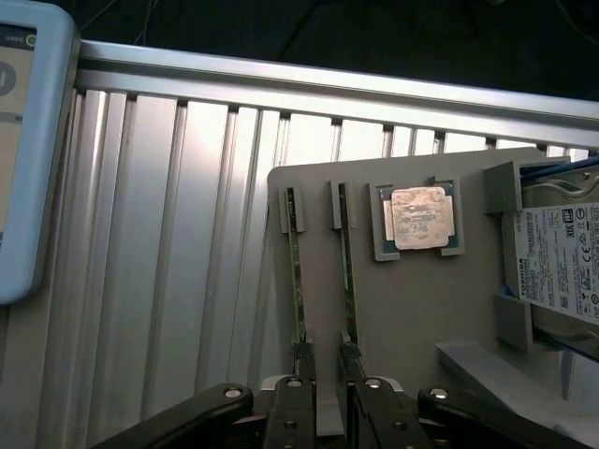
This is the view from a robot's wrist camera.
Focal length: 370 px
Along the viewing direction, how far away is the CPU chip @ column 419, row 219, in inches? 10.2 inches
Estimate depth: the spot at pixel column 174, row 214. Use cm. 28.2 centimetres
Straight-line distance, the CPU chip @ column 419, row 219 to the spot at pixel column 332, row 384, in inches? 5.3 inches
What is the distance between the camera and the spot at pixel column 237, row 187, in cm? 28.2 centimetres
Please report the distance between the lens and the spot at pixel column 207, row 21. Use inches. 43.2 inches
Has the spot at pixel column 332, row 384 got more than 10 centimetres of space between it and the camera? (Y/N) Y
